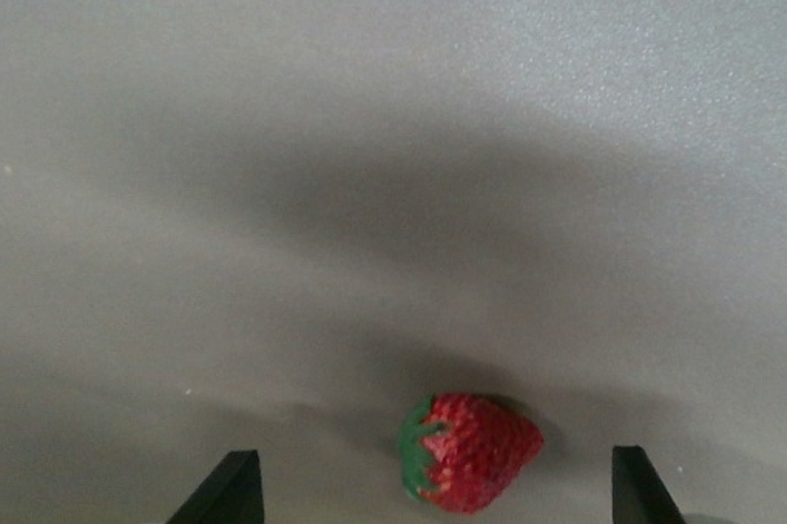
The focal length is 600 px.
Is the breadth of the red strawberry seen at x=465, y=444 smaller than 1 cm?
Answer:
No
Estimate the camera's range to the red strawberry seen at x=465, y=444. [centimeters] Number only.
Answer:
15.7
